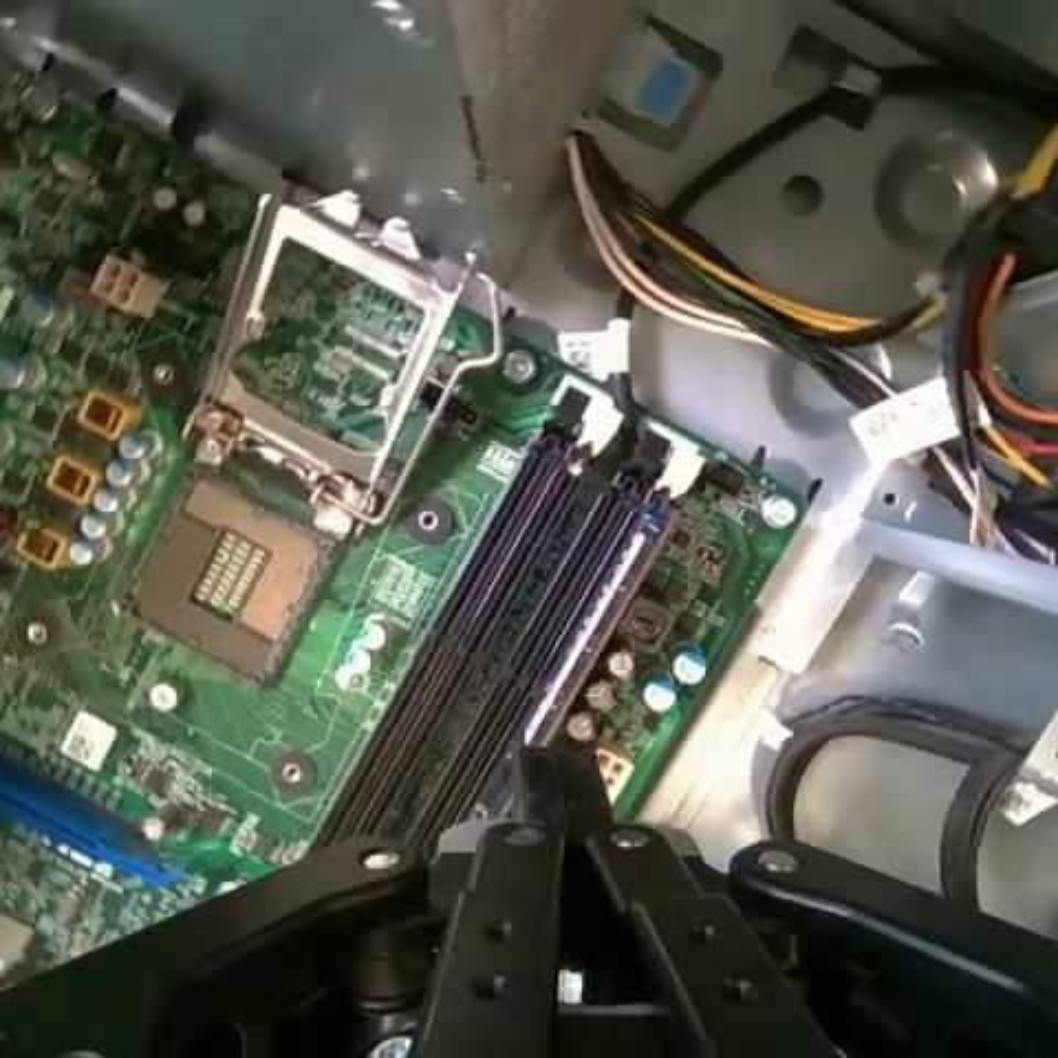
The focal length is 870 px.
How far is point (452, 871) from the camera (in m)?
0.112
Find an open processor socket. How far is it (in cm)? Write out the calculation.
Position in the image: (239, 576)
Endpoints: (159, 542), (303, 615)
Span in the image = √((303 - 159)² + (615 - 542)²) = 161 px
Physical span ≈ 4.0 cm
Depth = focal length · physical span / span in the image = 870 · 4.0 / 161 = 21.6 cm
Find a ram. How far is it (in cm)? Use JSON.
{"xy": [607, 598], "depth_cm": 19.6}
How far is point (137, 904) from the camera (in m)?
0.230
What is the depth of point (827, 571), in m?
0.219
